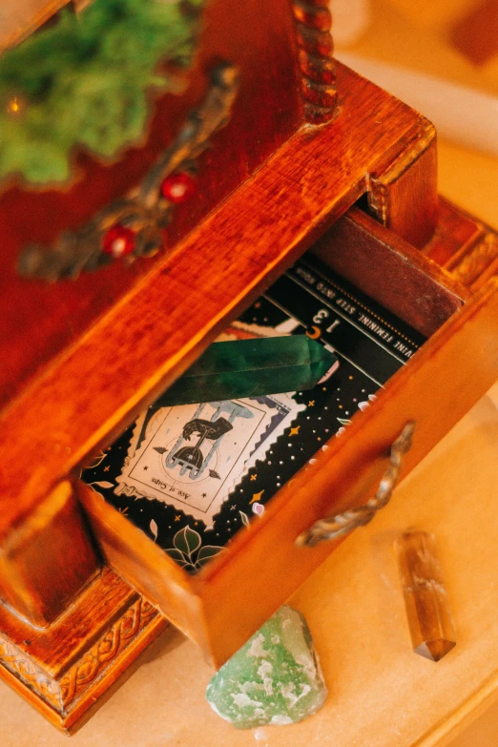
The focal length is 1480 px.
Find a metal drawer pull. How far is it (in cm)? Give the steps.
Pixel: (370, 507)
Edge pixels: (311, 547), (414, 421)
Size in pixels = √((414 − 311)² + (547 − 421)²) = 163 px
Actual size ≈ 5.2 cm
Depth = focal length × actual size / size in pixels = 1480 × 5.2 / 163 = 47.2 cm
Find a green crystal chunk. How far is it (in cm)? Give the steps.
Pixel: (251, 369)
Edge pixels: (159, 398), (333, 354)
Size in pixels = √((333 − 159)² + (398 − 354)²) = 179 px
Actual size ≈ 6.4 cm
Depth = focal length × actual size / size in pixels = 1480 × 6.4 / 179 = 52.9 cm
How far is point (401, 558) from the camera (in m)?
0.567
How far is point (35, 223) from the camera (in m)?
0.436
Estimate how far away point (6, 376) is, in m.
0.460
